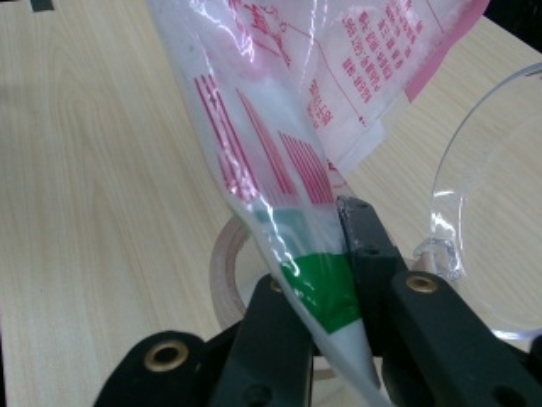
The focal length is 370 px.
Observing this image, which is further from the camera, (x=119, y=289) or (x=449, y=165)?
(x=119, y=289)

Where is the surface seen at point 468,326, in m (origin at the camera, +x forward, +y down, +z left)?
(0.060, 0.021, -0.034)

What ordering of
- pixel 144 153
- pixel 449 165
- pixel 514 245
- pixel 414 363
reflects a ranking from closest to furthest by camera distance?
1. pixel 414 363
2. pixel 449 165
3. pixel 514 245
4. pixel 144 153

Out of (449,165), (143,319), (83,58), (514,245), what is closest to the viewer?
(449,165)

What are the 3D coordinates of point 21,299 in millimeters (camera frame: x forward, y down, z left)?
(231, 58, 150)

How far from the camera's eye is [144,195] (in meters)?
0.280

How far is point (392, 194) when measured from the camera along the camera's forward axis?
0.950ft

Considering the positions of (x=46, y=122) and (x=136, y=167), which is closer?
(x=136, y=167)

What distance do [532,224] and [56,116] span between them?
405 mm

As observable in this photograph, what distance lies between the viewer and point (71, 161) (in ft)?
0.978

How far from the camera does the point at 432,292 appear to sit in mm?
70

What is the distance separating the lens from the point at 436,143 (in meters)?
0.327

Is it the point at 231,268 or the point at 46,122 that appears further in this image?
the point at 46,122

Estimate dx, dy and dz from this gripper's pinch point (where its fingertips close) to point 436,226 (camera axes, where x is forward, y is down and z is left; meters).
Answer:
(0.030, 0.001, -0.048)

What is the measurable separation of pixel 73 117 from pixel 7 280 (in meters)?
0.151

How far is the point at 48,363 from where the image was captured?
0.210 m

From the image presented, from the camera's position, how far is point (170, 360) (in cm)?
6.2

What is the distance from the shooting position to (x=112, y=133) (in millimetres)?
318

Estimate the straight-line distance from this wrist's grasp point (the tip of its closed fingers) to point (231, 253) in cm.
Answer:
5.2

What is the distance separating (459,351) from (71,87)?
388mm

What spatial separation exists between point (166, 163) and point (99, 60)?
0.162 m

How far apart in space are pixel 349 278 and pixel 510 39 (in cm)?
52.7

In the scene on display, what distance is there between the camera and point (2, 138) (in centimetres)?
31.0

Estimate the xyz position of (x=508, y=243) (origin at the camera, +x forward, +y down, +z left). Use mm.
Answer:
(265, 30, -180)

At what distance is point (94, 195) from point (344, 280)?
0.248 metres

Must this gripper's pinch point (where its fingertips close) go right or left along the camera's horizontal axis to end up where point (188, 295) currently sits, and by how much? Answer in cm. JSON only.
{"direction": "left", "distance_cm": 6.9}

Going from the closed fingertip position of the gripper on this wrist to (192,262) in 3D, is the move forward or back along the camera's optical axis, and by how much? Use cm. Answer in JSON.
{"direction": "forward", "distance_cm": 13.7}
